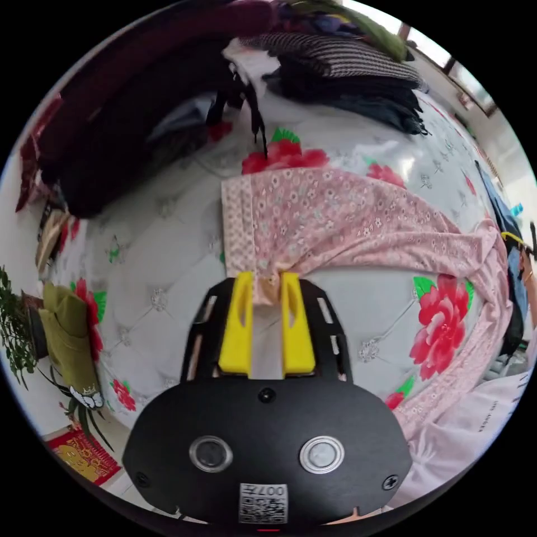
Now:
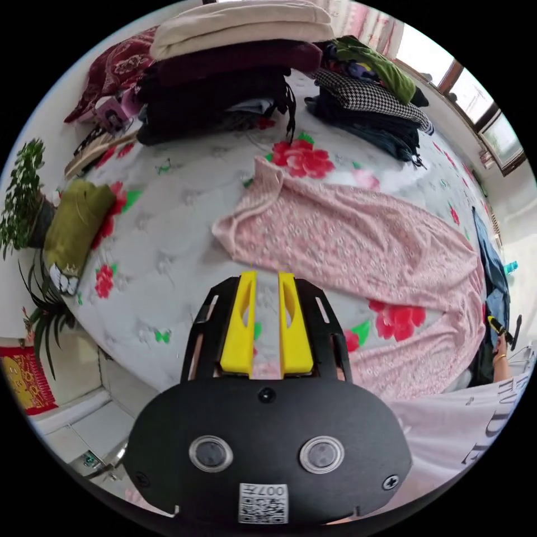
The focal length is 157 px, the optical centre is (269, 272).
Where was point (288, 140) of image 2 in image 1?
[261, 148]
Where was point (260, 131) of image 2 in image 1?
[215, 146]
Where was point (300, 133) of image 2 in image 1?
[275, 131]
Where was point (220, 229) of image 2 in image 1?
hidden
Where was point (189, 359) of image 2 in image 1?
on the gripper
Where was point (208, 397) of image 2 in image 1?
on the gripper
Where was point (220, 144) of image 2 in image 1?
[166, 191]
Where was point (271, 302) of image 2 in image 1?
hidden
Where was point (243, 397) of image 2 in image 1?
on the gripper
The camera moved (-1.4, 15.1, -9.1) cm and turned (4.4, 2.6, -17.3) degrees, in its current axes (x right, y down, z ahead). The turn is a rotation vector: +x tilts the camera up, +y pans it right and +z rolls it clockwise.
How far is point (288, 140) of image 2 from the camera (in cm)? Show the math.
In image 1: (261, 148)
Lens distortion: too large to triangulate
Depth ≈ 31.2 cm
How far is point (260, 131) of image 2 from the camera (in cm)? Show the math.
In image 1: (215, 146)
Lens distortion: too large to triangulate
Depth ≈ 31.6 cm
